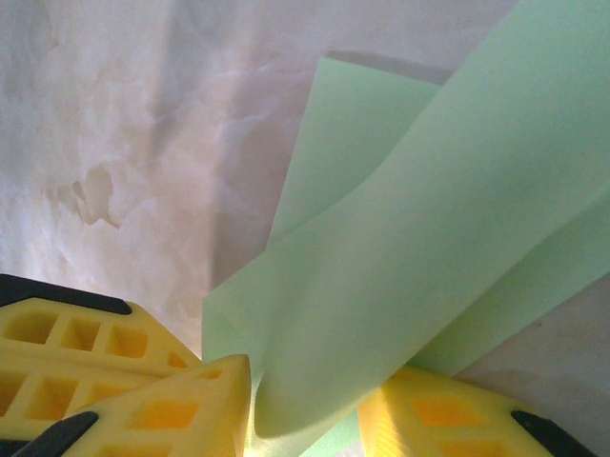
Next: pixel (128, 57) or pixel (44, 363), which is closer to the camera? pixel (44, 363)
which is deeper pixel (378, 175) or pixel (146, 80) pixel (146, 80)
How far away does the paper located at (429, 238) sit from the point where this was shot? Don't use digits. seven centimetres
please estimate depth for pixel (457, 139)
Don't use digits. seven centimetres
